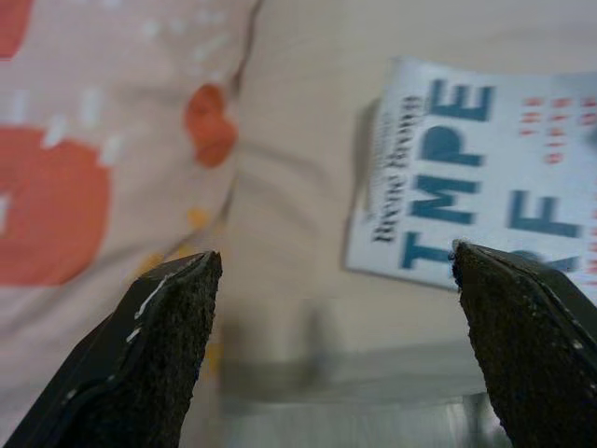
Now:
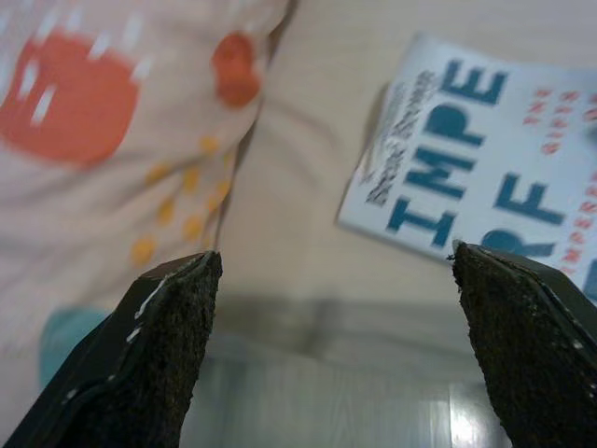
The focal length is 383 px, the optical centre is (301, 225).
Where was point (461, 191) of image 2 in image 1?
[469, 217]
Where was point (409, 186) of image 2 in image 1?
[415, 219]
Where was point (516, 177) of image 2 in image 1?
[524, 194]
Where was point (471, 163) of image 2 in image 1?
[475, 185]
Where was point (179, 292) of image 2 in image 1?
on the gripper
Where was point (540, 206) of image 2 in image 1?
[554, 221]
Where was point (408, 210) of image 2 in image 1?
[418, 244]
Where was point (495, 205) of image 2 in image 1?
[508, 227]
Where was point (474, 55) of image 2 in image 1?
[458, 72]
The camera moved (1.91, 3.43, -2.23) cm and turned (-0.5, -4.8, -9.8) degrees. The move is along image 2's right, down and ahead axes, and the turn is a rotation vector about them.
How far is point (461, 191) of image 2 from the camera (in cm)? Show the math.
Match in image 1: (469, 217)
Lens distortion: small
Corrected for the turn = (469, 217) rotated by (0.5, 4.8, 9.8) degrees = (508, 246)
Disparity in y = 246 - 191 = 55 px
Pixels from centre = 246 - 225 = 21 px
Depth = (focal length * move down - pixels from centre * move ahead) / disparity = (383 * 3.43 - 21 * (-2.23)) / 55 = (1313.69 - (-46.83)) / 55 = 1360.52 / 55 = 24.7 cm
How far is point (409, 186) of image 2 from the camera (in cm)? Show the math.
Match in image 1: (415, 219)
Lens distortion: small
Corrected for the turn = (415, 219) rotated by (0.5, 4.8, 9.8) degrees = (450, 238)
Disparity in y = 238 - 186 = 52 px
Pixels from centre = 238 - 225 = 13 px
Depth = (focal length * move down - pixels from centre * move ahead) / disparity = (383 * 3.43 - 13 * (-2.23)) / 52 = (1313.69 - (-28.99)) / 52 = 1342.68 / 52 = 25.8 cm
